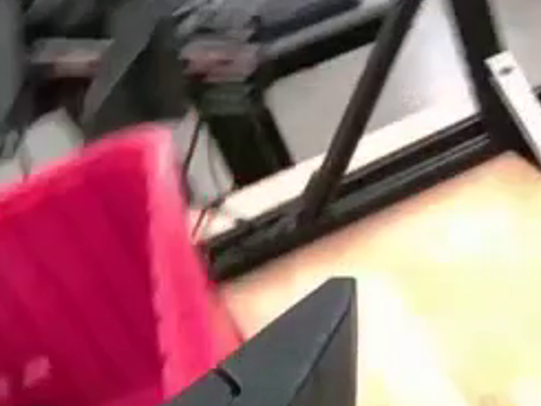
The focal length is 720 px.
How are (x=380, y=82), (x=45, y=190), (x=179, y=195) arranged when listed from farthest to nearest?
(x=380, y=82)
(x=45, y=190)
(x=179, y=195)

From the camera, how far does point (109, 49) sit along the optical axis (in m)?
0.352

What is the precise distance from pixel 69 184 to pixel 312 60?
0.641 metres

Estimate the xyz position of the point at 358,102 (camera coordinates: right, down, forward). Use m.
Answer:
(0.085, -0.095, 0.675)

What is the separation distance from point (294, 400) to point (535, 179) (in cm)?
64.7

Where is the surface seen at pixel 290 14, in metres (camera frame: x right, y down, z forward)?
(0.034, -0.299, 1.136)

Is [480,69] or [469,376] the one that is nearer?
[469,376]

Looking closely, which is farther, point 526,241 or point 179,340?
point 526,241

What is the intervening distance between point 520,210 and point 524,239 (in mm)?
45

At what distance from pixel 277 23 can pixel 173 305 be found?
2.847 feet

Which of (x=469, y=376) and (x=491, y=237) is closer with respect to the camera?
(x=469, y=376)

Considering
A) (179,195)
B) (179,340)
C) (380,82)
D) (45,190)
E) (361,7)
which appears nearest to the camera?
(179,340)

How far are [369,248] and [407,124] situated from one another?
0.234m

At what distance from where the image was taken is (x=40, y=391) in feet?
1.998

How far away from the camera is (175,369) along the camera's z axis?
0.305 m

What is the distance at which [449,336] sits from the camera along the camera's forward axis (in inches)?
20.99

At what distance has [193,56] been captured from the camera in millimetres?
380

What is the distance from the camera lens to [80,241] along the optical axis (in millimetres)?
568

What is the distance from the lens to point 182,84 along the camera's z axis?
37.4 centimetres

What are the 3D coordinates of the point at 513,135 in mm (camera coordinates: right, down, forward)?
(249, -69, 702)

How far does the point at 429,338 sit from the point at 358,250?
155mm

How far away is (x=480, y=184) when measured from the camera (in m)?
0.692

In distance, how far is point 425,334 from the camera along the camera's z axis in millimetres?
547
